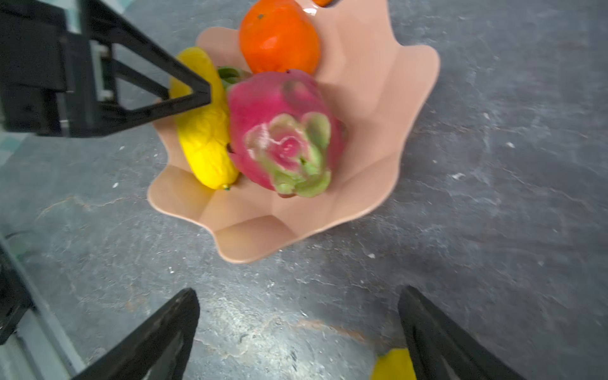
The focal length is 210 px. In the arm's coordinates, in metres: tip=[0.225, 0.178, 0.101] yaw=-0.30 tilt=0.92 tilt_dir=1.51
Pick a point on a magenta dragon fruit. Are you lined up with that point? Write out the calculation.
Magenta dragon fruit: at (279, 132)
Where the gripper would land if lowered straight down: (330, 292)
Offset right in the picture ≈ -0.010 m
Offset up in the picture ≈ 0.086 m
Picture right, in the arm's axes = (cos(yaw), sin(yaw)) = (cos(-0.30), sin(-0.30)) = (0.955, -0.296)
Picture up, in the arm's axes = (-sin(yaw), cos(yaw)) = (0.296, 0.955)
Move = offset right * picture right + offset up * picture up = -0.010 * (0.955, -0.296) + 0.086 * (0.296, 0.955) = (0.016, 0.085) m
Goal = tip + move = (0.225, 0.178) + (0.016, 0.085) = (0.241, 0.263) m
Length of the move = sqrt(0.016^2 + 0.085^2) = 0.086 m
Lined up (within 0.02 m)? 0.086 >= 0.02, so no
